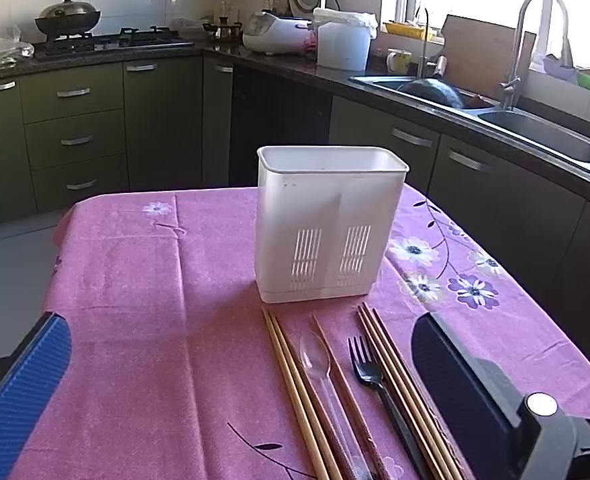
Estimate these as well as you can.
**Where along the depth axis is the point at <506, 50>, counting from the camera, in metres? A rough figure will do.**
~1.21 metres

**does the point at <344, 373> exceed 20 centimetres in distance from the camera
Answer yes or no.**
Yes

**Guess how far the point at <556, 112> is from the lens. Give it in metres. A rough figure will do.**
~1.15 metres

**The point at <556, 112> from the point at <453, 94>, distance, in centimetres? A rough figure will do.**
~40 centimetres

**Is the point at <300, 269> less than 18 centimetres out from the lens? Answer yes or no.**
No

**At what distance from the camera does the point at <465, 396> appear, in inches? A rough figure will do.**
~3 inches

